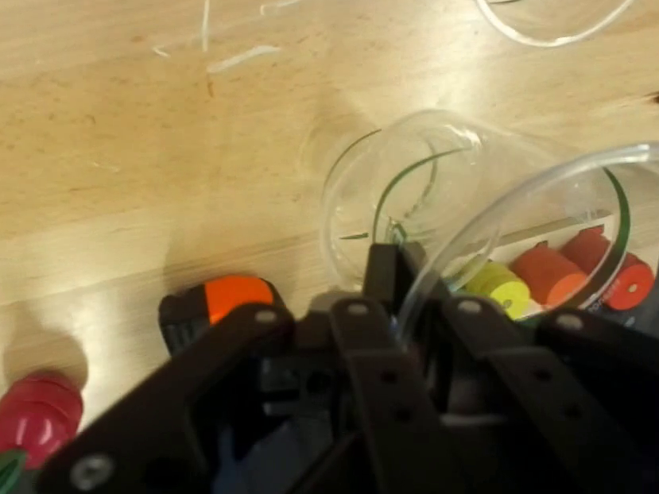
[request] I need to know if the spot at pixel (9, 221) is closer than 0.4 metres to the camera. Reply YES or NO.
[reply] YES
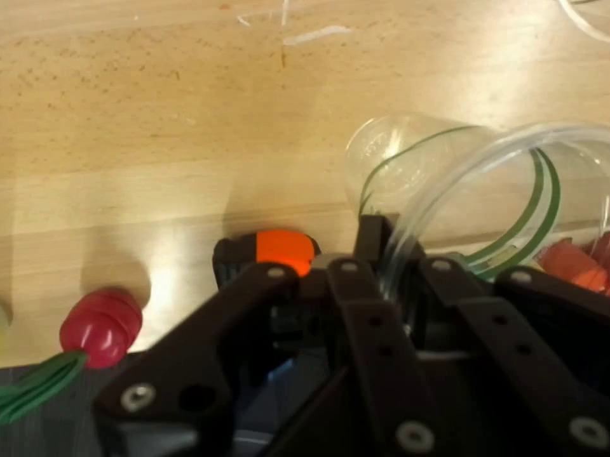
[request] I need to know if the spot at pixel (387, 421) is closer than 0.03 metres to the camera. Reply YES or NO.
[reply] NO
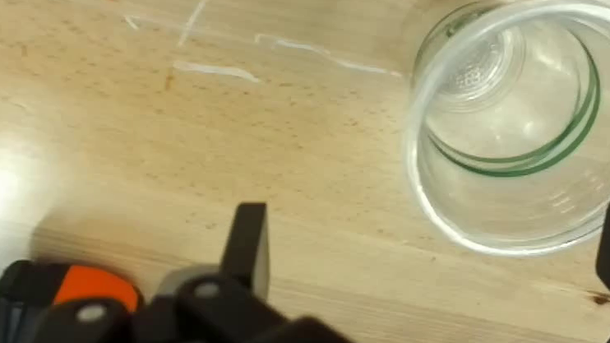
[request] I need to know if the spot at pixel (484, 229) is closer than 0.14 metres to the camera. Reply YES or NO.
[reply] NO
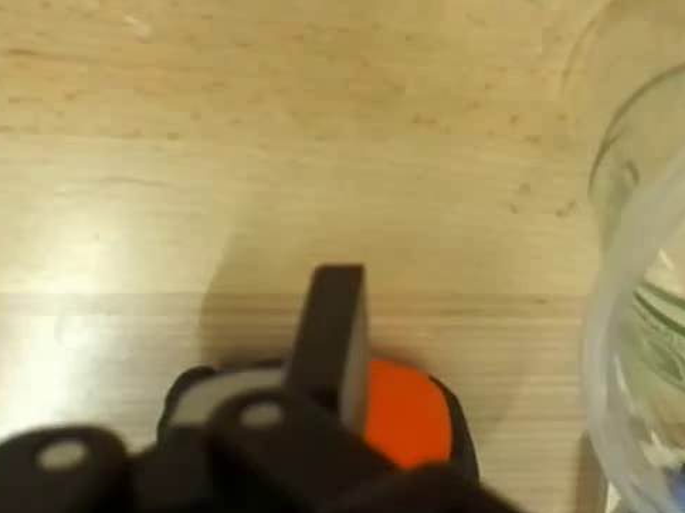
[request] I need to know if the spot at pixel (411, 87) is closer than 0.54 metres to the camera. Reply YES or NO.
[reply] YES
